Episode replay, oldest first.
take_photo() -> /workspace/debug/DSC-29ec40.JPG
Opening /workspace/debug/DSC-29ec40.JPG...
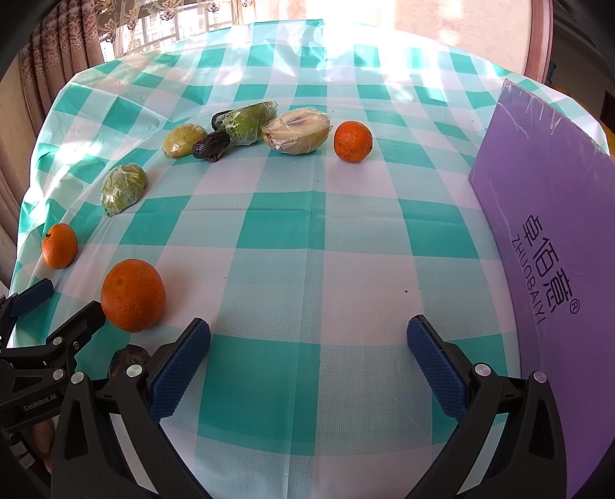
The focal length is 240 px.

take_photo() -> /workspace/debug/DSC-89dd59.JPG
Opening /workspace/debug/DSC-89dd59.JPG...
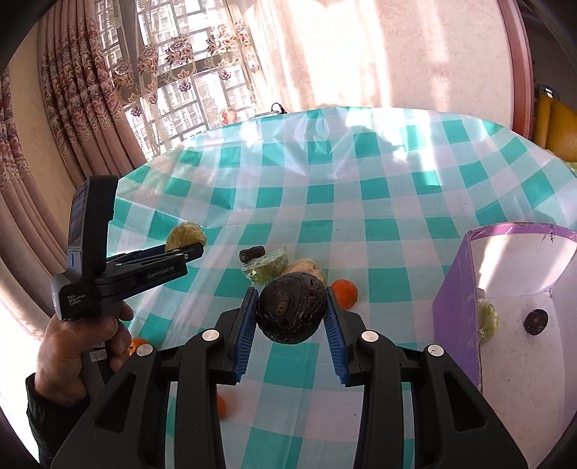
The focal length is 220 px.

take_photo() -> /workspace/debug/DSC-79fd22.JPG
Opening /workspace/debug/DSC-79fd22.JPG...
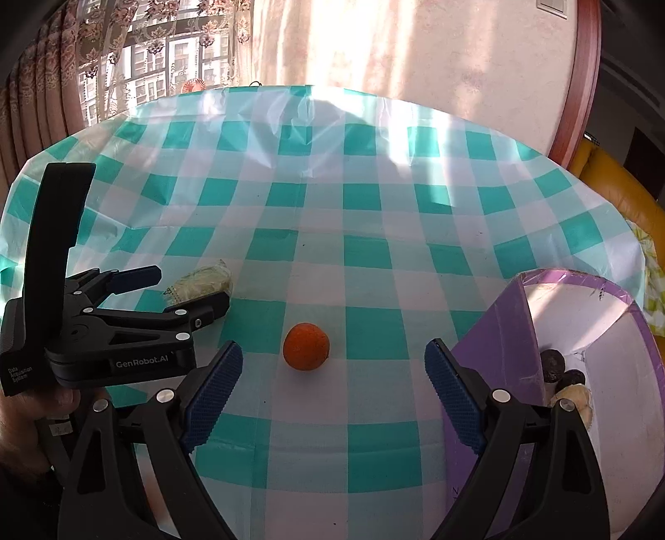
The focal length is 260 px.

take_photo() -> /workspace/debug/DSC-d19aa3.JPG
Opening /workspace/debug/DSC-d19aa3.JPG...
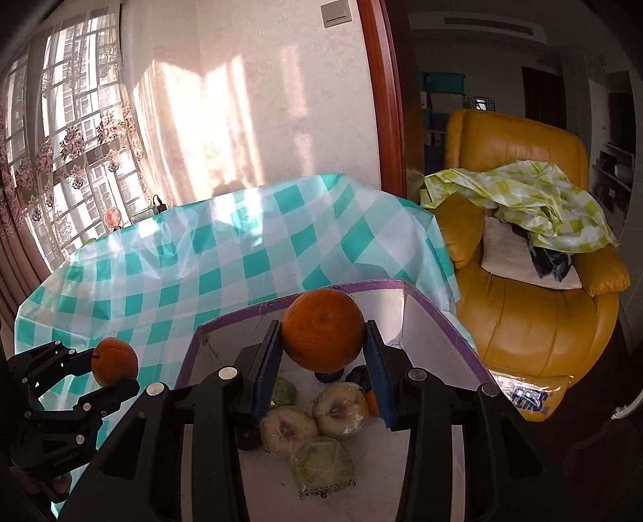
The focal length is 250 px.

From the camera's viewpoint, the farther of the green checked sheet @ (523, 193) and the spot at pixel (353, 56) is the green checked sheet @ (523, 193).
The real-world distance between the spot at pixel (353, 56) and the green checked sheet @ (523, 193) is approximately 73.4 cm.
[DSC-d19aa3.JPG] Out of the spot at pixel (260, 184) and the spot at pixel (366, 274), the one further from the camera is the spot at pixel (260, 184).
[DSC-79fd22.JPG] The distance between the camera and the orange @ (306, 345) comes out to 17.6 cm.
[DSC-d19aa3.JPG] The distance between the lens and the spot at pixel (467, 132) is 92.5 cm.
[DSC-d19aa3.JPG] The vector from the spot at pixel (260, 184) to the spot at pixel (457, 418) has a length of 102.4 cm.
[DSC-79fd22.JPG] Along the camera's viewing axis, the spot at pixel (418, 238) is 32.9 cm out.
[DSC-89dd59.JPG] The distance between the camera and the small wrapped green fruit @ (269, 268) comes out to 27.9 cm.
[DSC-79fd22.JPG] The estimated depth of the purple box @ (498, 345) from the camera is 12.4 cm.
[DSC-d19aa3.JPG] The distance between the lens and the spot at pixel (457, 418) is 6.1 cm.
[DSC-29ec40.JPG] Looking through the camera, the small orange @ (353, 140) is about 17.9 cm away.
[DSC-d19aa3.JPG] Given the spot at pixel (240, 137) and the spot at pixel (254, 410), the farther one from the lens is the spot at pixel (240, 137).
